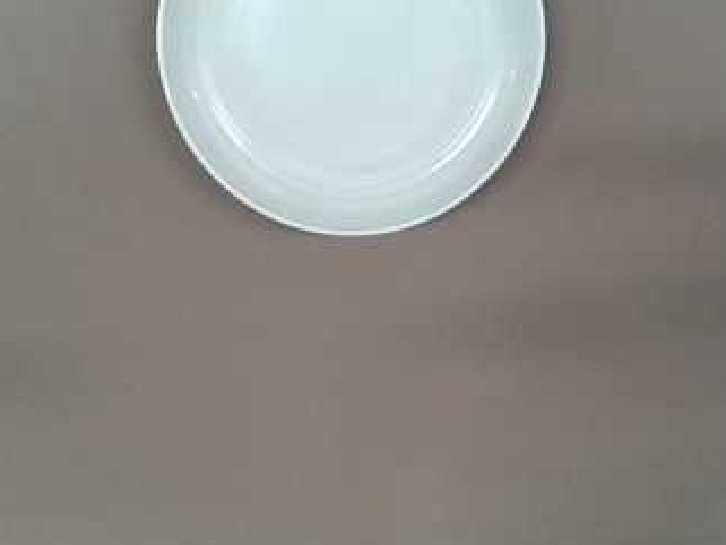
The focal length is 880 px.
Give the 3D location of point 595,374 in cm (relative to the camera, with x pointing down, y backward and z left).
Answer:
(6.2, -53.3, -14.2)

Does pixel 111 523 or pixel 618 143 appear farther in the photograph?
pixel 111 523

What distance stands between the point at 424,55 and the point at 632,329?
20.5cm

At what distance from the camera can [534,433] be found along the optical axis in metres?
0.547

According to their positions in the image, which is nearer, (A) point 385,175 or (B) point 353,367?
(A) point 385,175

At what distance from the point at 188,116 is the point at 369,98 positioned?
0.319ft

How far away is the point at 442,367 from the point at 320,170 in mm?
142

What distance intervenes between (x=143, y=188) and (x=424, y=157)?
0.159 meters

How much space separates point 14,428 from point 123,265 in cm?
13.4

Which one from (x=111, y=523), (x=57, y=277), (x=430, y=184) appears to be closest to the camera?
(x=430, y=184)

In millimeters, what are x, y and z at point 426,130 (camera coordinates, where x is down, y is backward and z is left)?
(-78, -481, -35)

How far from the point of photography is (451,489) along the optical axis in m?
0.561

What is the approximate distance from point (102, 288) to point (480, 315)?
224 millimetres

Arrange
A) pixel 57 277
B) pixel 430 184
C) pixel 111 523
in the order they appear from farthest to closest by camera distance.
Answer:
1. pixel 111 523
2. pixel 57 277
3. pixel 430 184

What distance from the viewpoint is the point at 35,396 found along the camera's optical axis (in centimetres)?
54.1

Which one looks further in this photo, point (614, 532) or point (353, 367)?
point (614, 532)

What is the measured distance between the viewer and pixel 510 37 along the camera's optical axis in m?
0.457

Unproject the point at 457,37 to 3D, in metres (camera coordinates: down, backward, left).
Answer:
(-0.125, -0.465, -0.050)

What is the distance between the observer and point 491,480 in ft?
1.833

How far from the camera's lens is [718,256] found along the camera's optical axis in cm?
50.8

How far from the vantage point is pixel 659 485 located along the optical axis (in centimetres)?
55.9

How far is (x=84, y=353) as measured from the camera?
531mm

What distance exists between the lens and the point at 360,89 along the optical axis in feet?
1.556
